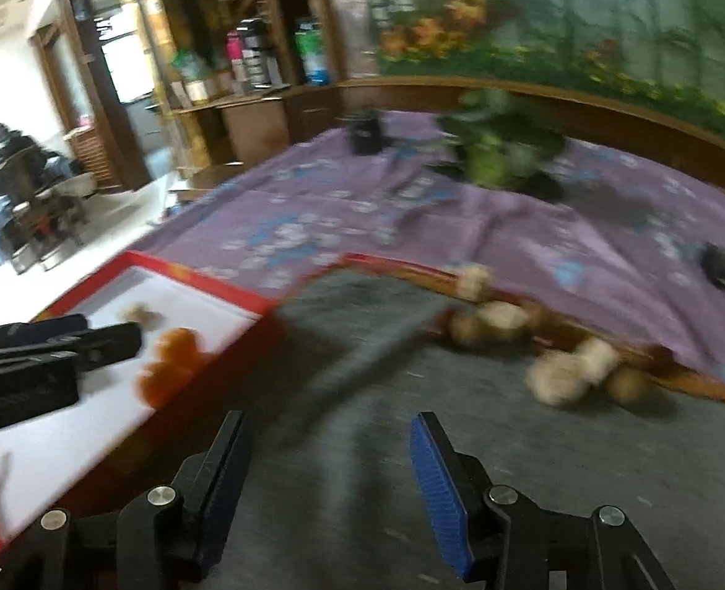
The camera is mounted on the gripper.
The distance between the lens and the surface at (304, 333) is 267 mm.
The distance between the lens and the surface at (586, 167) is 457 mm.
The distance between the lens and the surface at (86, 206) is 3241 mm.
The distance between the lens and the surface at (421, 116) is 693 mm.
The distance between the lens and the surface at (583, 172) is 445 mm.
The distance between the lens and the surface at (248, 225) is 429 mm.
